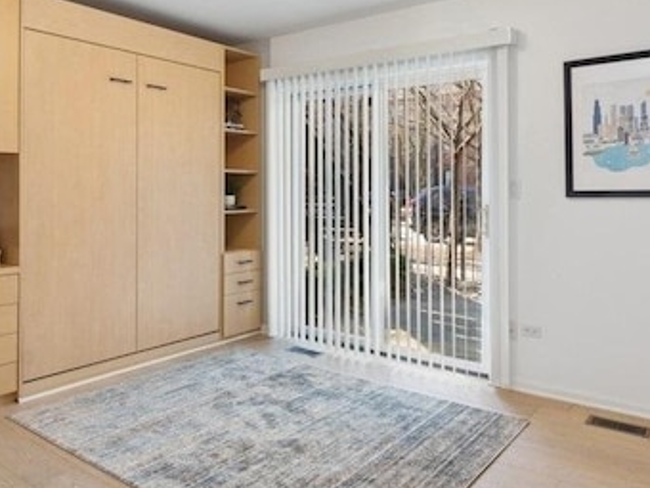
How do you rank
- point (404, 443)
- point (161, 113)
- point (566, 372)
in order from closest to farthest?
point (404, 443) < point (566, 372) < point (161, 113)

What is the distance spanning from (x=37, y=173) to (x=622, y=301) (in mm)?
3311

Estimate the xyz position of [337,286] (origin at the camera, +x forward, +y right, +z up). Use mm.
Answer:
(4173, 95, -296)

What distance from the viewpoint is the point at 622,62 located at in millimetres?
2876

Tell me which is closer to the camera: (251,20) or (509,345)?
(509,345)

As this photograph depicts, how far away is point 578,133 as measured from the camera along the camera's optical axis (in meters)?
3.05

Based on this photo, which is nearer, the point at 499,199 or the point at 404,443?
the point at 404,443

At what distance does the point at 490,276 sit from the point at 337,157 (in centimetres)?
139

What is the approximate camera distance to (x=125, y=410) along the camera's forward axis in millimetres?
3059

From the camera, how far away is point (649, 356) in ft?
9.66

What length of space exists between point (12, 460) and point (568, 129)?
317cm

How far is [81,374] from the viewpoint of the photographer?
3.51 metres

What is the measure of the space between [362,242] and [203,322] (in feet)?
4.29

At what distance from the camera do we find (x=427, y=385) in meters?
3.46

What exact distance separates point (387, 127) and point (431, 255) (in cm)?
92

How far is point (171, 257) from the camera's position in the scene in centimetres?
396

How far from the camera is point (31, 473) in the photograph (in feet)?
7.99

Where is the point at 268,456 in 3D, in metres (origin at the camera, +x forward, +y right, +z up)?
(2.57, -0.24, -0.92)

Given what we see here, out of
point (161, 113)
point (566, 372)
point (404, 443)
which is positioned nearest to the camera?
point (404, 443)

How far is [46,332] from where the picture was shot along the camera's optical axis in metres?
3.34

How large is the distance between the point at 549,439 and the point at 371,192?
1.89 metres

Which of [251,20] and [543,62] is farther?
[251,20]

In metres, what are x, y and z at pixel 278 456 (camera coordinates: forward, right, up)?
(2.57, -0.20, -0.92)
